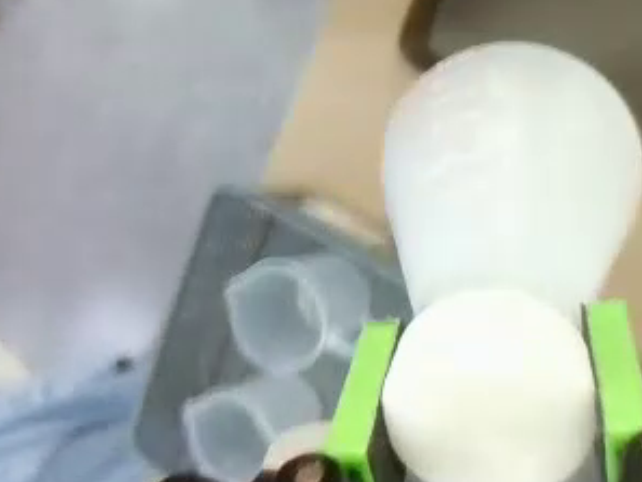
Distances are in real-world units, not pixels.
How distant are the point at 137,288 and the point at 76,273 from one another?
0.24m

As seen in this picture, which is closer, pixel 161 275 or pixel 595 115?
pixel 595 115

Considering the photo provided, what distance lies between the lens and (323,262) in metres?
0.73

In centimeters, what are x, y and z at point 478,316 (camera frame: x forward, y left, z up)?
(12.4, -2.5, -1.2)

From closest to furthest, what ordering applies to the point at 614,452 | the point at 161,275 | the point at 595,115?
1. the point at 614,452
2. the point at 595,115
3. the point at 161,275

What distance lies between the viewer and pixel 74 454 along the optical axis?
1718 mm

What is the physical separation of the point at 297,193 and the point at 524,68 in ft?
2.00

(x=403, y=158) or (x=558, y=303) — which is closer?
(x=558, y=303)

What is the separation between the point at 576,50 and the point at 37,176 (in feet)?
6.45

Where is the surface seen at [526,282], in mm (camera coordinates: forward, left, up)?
(144, -38, -8)

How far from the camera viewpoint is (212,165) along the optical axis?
1.99m

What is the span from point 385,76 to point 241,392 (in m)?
0.34

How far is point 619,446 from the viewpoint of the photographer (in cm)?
10.5

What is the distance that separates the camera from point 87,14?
215.1 cm

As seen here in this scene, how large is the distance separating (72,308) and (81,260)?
155mm

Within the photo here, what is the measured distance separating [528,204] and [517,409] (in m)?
0.05

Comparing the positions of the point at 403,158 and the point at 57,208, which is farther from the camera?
the point at 57,208

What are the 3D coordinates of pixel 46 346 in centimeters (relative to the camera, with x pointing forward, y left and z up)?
(236.5, 86.5, -34.4)

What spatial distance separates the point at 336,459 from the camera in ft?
0.38

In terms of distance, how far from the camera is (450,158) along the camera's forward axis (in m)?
0.18

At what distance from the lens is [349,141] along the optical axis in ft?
2.55

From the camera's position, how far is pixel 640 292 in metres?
0.67

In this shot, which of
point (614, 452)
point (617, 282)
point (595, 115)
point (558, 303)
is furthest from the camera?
point (617, 282)
